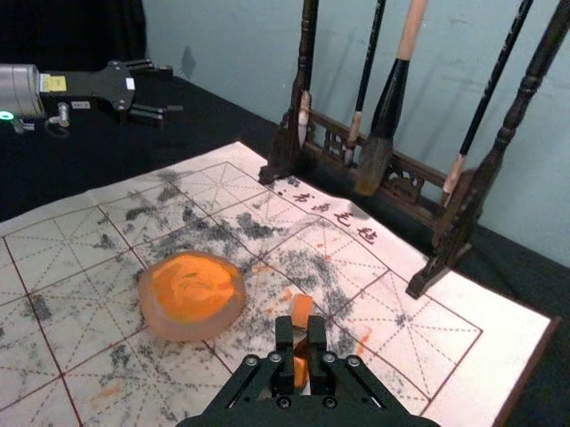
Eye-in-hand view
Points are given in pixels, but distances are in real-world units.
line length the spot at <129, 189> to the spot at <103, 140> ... 16.0 cm
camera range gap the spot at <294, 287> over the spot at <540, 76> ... 9.2 cm
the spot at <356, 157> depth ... 48.2 cm
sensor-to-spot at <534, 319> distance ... 32.0 cm
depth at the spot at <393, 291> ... 34.6 cm
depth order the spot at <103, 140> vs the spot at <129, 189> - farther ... the spot at <103, 140>
